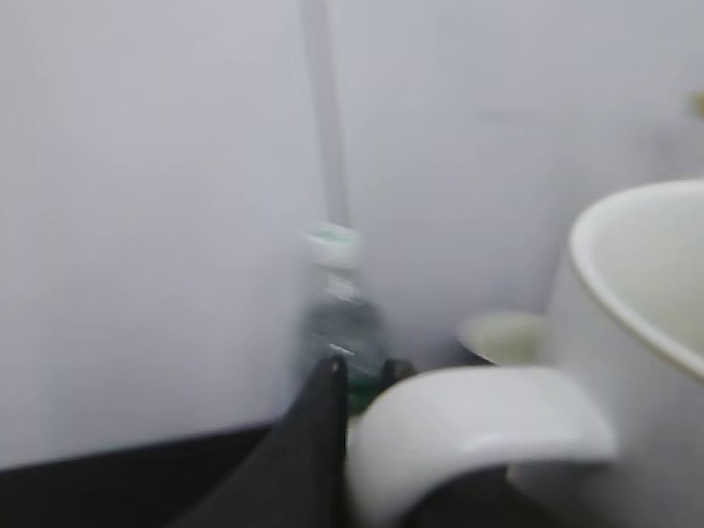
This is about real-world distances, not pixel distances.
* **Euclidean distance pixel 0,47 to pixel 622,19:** 44.6 cm
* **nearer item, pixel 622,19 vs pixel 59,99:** pixel 59,99
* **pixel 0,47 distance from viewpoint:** 36.7 cm
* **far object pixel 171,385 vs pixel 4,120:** pixel 171,385
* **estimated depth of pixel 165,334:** 43.8 cm
